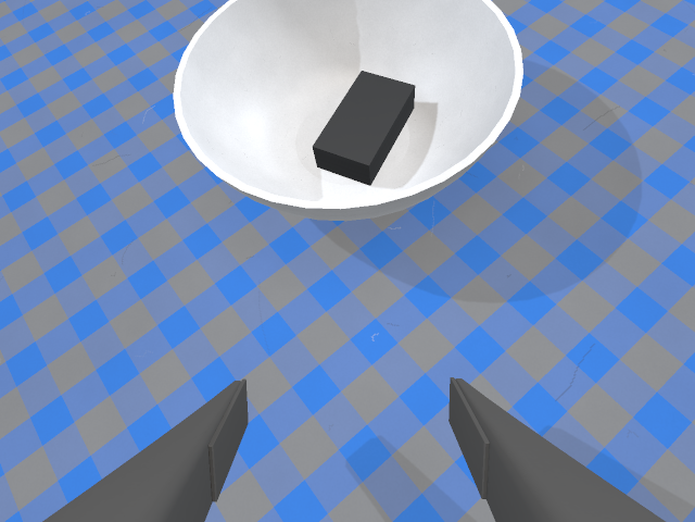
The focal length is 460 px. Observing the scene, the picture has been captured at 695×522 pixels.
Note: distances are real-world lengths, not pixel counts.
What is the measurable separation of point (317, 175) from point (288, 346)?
8.4 centimetres

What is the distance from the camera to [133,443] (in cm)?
17.8

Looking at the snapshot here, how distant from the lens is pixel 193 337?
19.5cm

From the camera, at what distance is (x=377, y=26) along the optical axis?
0.778ft

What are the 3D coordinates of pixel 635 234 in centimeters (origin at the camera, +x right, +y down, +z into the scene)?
(12.4, -1.1, 19.8)

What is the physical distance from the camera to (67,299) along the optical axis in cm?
20.9

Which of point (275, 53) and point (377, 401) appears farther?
point (275, 53)

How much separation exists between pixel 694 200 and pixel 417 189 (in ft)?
0.446

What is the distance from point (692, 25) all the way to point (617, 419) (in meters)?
0.222

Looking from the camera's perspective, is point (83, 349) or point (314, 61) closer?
point (83, 349)

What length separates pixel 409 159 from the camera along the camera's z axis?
0.727 feet

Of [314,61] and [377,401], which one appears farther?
[314,61]

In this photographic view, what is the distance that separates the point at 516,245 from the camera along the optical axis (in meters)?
0.201

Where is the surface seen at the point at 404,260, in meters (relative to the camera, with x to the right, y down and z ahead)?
(0.025, 0.000, 0.203)

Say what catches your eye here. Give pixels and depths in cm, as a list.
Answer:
- bowl (305,67): 24.4 cm
- block (364,127): 21.2 cm

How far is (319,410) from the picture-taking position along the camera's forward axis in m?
0.177

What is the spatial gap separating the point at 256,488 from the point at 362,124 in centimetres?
15.8

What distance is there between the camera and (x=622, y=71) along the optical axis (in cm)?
24.0
